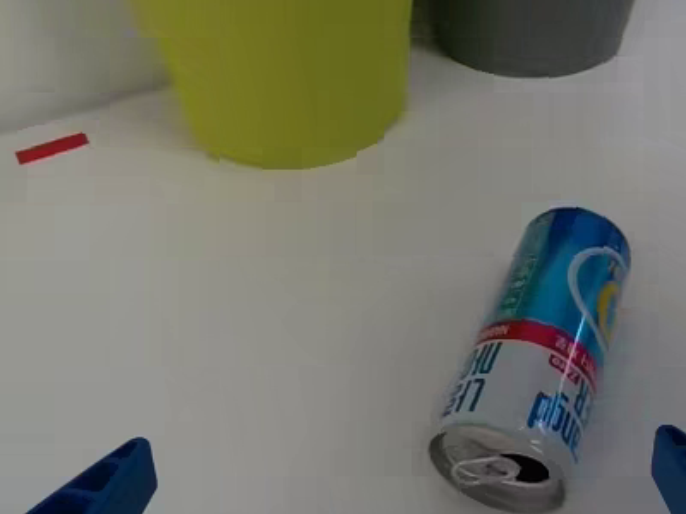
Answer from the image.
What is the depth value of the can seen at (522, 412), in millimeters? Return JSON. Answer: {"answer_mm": 233}
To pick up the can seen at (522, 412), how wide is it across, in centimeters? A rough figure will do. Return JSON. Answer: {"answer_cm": 5}
